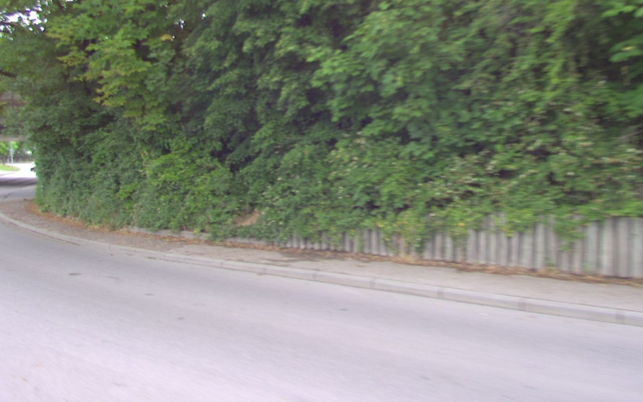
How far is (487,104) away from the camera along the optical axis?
8.04 meters

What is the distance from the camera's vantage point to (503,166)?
7874 millimetres

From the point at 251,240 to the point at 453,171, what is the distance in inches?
170

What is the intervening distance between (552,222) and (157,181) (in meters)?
8.57

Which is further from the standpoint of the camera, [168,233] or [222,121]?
[168,233]

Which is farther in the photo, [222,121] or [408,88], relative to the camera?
[222,121]

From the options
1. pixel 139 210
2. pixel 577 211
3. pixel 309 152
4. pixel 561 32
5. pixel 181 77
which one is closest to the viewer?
pixel 561 32

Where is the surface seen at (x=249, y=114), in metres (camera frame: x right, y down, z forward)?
(-1.53, -1.80, 11.03)

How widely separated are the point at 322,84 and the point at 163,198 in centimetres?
512

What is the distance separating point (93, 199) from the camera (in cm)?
1339

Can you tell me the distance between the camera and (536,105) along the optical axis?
7561 millimetres

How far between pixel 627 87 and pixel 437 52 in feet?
9.34

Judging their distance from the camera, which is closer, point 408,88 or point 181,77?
point 408,88

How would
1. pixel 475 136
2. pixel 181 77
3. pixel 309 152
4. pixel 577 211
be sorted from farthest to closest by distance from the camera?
pixel 181 77 > pixel 309 152 > pixel 475 136 > pixel 577 211

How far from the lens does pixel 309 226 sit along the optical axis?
9.78m

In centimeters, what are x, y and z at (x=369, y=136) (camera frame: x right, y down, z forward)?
(84, -110, 912)

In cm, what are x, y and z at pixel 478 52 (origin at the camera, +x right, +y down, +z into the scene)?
(251, -230, 823)

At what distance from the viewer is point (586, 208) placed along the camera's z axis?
24.7ft

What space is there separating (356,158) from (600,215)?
3862 millimetres

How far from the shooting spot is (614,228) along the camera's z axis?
22.9 feet

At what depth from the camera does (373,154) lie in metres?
8.93

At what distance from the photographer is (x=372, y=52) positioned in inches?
313

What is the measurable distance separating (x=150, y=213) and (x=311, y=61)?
529cm
